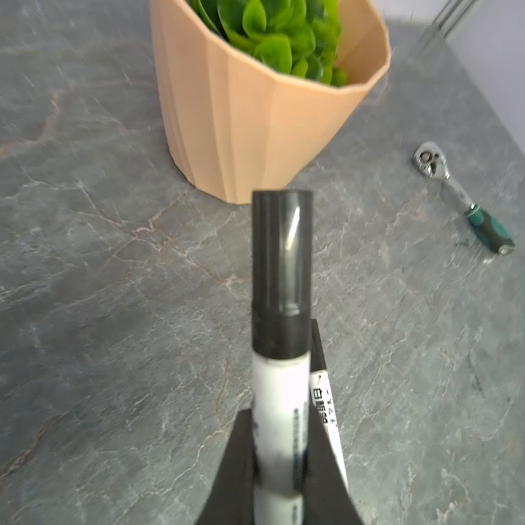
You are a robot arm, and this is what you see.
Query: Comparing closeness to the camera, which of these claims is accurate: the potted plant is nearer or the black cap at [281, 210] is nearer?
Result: The black cap is nearer.
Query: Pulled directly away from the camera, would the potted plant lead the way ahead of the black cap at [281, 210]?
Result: Yes.
